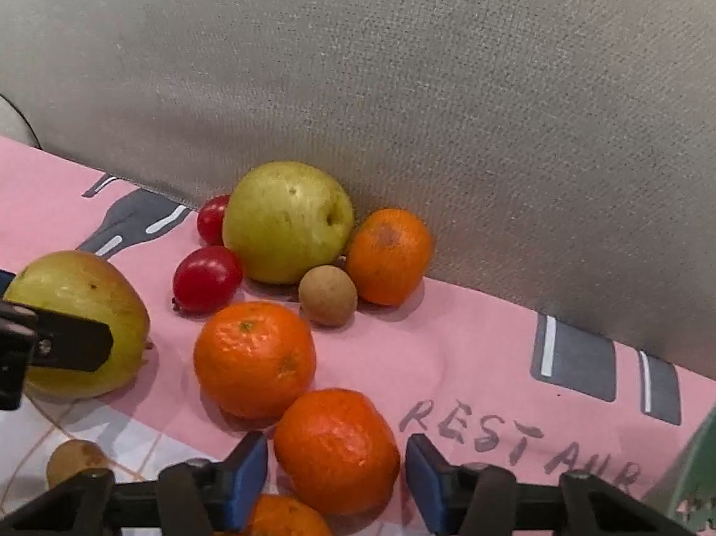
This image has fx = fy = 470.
- From the grey padded backrest at [408, 68], how far is the small brown fruit at [327, 295]?
- Roughly 4.4 in in a straight line.
- What would you say the width of the small brown fruit at [327, 295] is?
- It's about 1.0 in across.
- Camera distance of the small brown fruit at [327, 295]?
- About 8.0 in.
